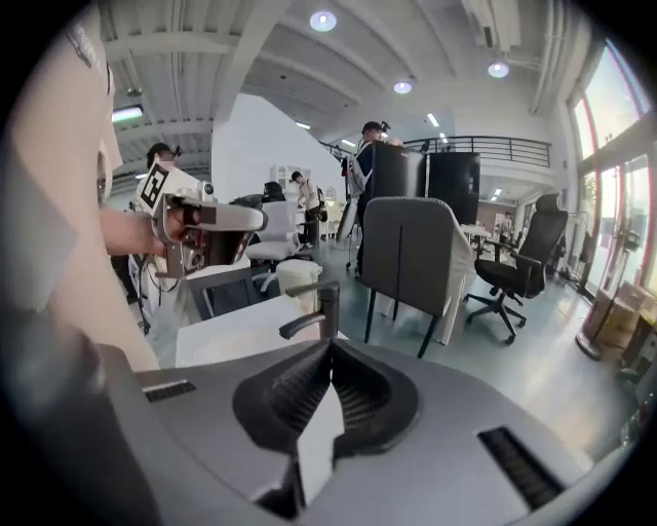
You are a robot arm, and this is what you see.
Estimate the camera's range to the point at (290, 251).
(A) 66.4 cm (B) 44.8 cm (C) 98.5 cm (D) 146.0 cm
D
Checking: how far is the point at (208, 223) from my camera right now?
(A) 15.7 cm (B) 32.8 cm (C) 7.5 cm
A
Quick sanity check: the point at (239, 186) more than 100 cm out from the camera?
(A) No (B) Yes
B
Not the pixel distance, the real one: how far is the point at (368, 282) from the point at (290, 251)?
(A) 96.0 cm (B) 164.7 cm (C) 56.0 cm
A
